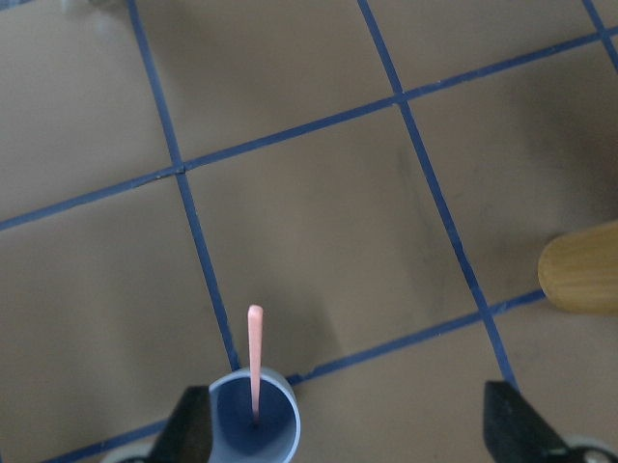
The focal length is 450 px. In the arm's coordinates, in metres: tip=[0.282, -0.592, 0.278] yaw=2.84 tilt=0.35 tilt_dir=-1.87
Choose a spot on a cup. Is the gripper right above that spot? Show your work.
Cup: pixel (241, 441)
Where the gripper would land: (326, 361)
Gap right in the image ≈ -0.074 m
Gap up in the image ≈ -0.064 m
Image right, in the arm's axes = (cos(yaw), sin(yaw)) = (cos(2.84), sin(2.84)) = (-0.955, 0.297)
Image up, in the arm's axes = (-sin(yaw), cos(yaw)) = (-0.297, -0.955)
Move = gap right × image right + gap up × image up = -0.074 × (-0.955, 0.297) + (-0.064) × (-0.297, -0.955) = (0.090, 0.039) m
New position = tip + move = (0.282, -0.592) + (0.090, 0.039) = (0.372, -0.553) m
Length of the move = √(0.090² + 0.039²) = 0.098 m
Lined up (within 0.02 m)? 0.098 ≥ 0.02, so no
